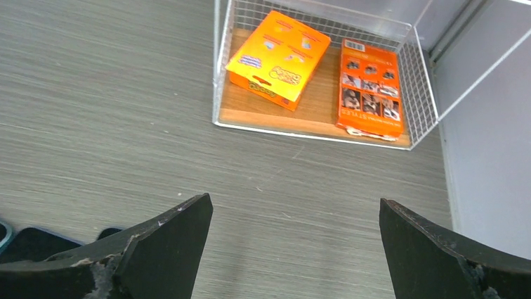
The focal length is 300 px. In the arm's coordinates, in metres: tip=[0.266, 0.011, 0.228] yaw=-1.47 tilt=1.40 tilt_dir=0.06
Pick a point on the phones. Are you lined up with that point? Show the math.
Phones: pixel (41, 245)
Spot straight below the gripper: (252, 281)
Error right in the picture: about -0.212 m
Error up in the picture: about 0.021 m
Picture right, in the arm's axes = (cos(yaw), sin(yaw)) = (cos(-1.47), sin(-1.47)) = (0.101, -0.995)
Picture up, in the arm's axes = (-sin(yaw), cos(yaw)) = (0.995, 0.101)
Move = error right * picture right + error up * picture up = -0.212 * (0.101, -0.995) + 0.021 * (0.995, 0.101) = (-0.001, 0.213) m
New position = tip + move = (0.266, 0.011) + (-0.001, 0.213) = (0.265, 0.224) m
Distance to move = sqrt((-0.001)^2 + 0.213^2) = 0.213 m
Lined up (within 0.02 m)? 0.213 >= 0.02, so no
